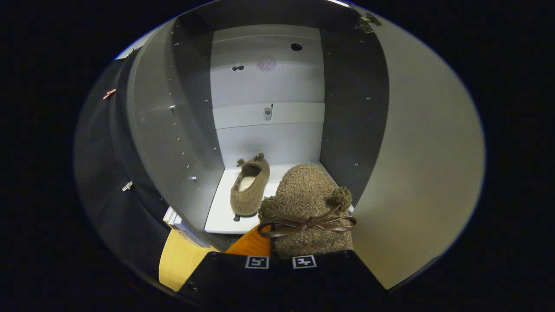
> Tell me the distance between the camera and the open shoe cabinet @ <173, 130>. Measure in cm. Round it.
18 cm
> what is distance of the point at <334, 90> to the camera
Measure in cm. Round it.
31 cm
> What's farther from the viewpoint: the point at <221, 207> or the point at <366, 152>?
The point at <221, 207>
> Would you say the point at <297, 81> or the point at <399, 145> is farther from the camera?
The point at <297, 81>
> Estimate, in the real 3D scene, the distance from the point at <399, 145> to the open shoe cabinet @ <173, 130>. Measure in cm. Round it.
35 cm
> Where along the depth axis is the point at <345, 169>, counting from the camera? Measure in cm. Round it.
32 cm
